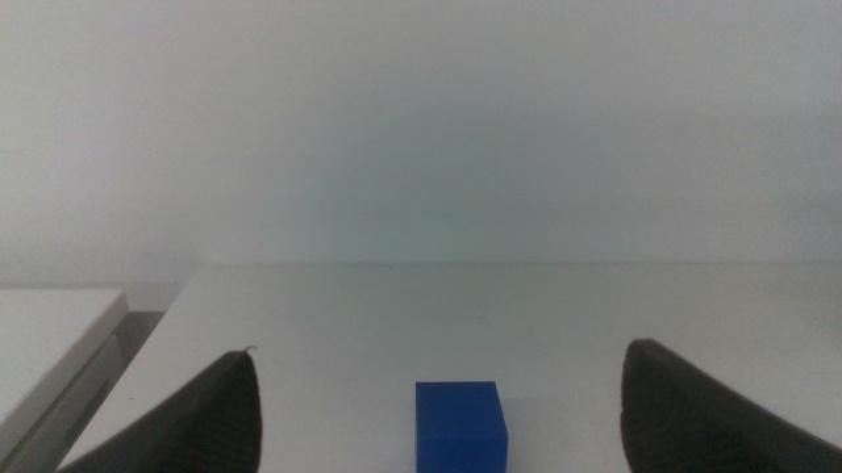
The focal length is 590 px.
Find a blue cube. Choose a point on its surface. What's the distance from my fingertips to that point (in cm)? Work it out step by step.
Where the fingertips would meet: at (446, 382), depth ≈ 11.9 cm
Blue cube: at (461, 425), depth ≈ 33.4 cm
Ahead = object depth − fingertip depth = 33.4 − 11.9 = 21.5 cm
Right of the fingertips ≈ 1.5 cm
Down from the fingertips ≈ 7.6 cm
Straight-line distance = √(ahead² + right² + down²) = √(21.5² + 1.5² + 7.6²) = 22.9 cm
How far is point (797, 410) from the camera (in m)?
0.425
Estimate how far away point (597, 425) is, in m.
0.412
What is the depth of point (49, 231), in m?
0.631
